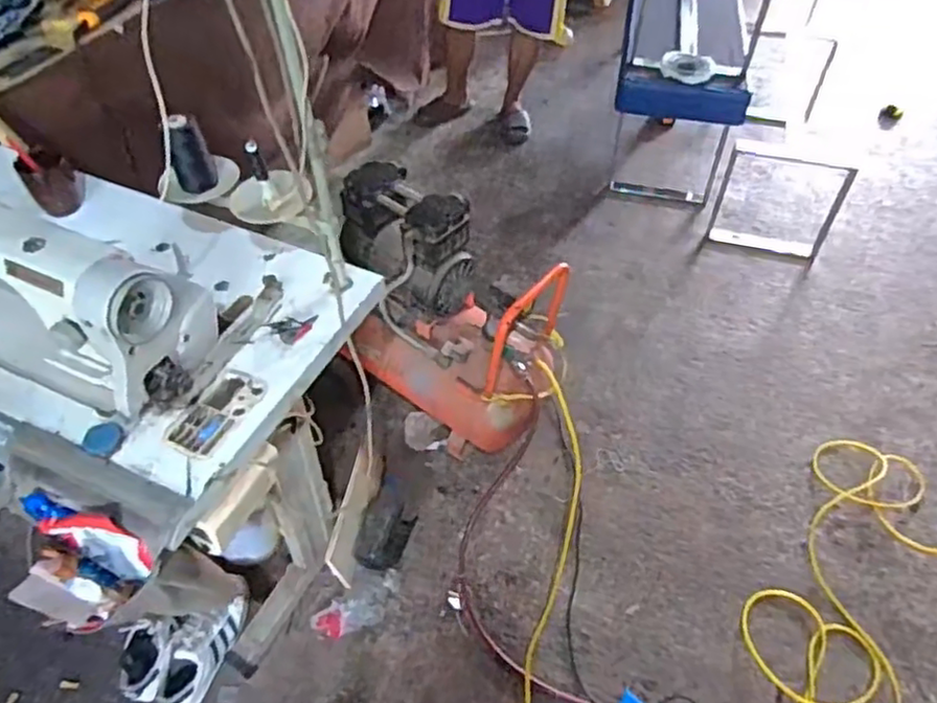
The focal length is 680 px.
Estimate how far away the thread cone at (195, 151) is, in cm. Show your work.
Opposite edges: (172, 115), (204, 193)
Real span ~ 13.0 cm
Span in pixels = sqrt((204 - 172)**2 + (193 - 115)**2) = 84 px
Distance from the camera = focal length * real span / span in pixels = 680 * 13.0 / 84 = 105.2 cm
